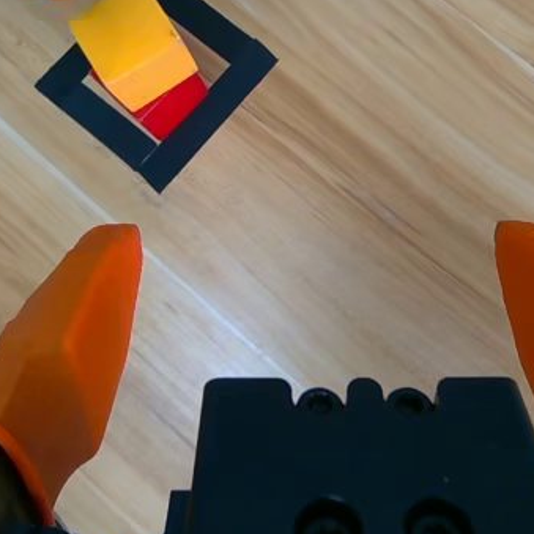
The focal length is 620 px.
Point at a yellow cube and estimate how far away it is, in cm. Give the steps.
Pixel: (128, 38)
Endpoints: (95, 70), (171, 22)
Apparent span = √((171 - 95)² + (70 - 22)²) = 90 px
Actual span ≈ 4.0 cm
Depth = focal length × actual span / apparent span = 620 × 4.0 / 90 = 27.6 cm
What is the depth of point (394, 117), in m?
0.344
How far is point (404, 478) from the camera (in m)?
0.071
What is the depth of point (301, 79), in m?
0.351
